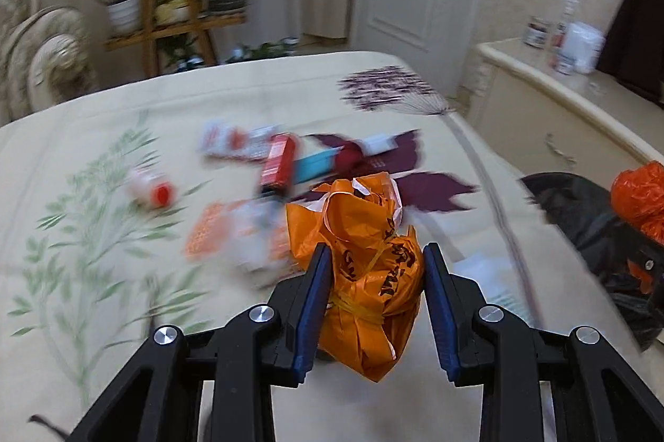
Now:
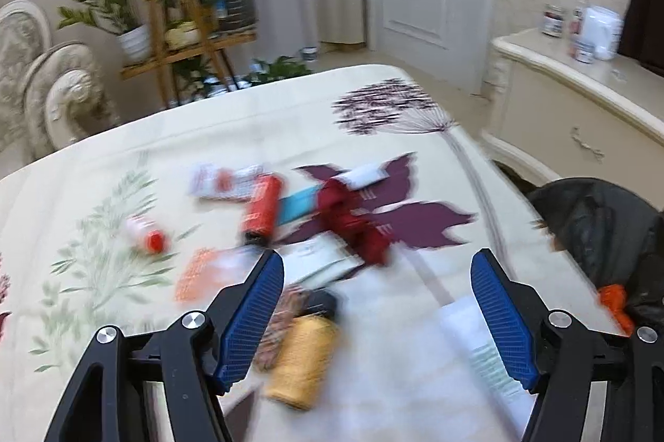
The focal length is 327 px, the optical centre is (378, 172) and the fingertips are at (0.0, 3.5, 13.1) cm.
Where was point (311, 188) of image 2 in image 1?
[325, 151]
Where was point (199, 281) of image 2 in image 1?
[211, 234]
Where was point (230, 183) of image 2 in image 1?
[243, 142]
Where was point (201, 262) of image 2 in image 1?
[213, 216]
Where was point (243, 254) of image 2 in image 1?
[261, 208]
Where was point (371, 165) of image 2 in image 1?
[381, 136]
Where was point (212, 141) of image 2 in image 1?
[218, 106]
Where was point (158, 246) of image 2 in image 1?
[164, 200]
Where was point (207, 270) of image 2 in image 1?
[220, 223]
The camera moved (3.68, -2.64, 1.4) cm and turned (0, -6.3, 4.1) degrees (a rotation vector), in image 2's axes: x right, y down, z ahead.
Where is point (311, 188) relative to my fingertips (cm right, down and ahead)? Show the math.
Same point in image 1: (325, 151)
Lens distortion: small
Corrected for the turn = (325, 151) rotated by (0, 6.3, -4.1) degrees = (360, 154)
Disparity in x = 360 - 311 = 49 px
Pixels from centre = 360 - 378 = -18 px
Depth = (focal length * move right - pixels from centre * move ahead) / disparity = (327 * 3.68 - (-18) * 1.4) / 49 = (1203.36 - (-25.2)) / 49 = 1228.56 / 49 = 25.1 cm
Right of the camera ~ -5.3 cm
Down from the camera ~ 1.2 cm
Offset = (right, down, depth) - fingertips = (-5.3, 1.2, 25.1) - (0.0, 3.5, 13.1) = (-5.3, -2.3, 12.0) cm
Between the fingers? no
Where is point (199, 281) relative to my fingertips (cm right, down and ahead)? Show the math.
Same point in image 1: (211, 234)
Lens distortion: too large to triangulate
Depth ~ 17.2 cm
Right of the camera ~ -11.1 cm
Down from the camera ~ 6.7 cm
Offset = (right, down, depth) - fingertips = (-11.1, 6.7, 17.2) - (0.0, 3.5, 13.1) = (-11.1, 3.2, 4.1) cm
Between the fingers? no
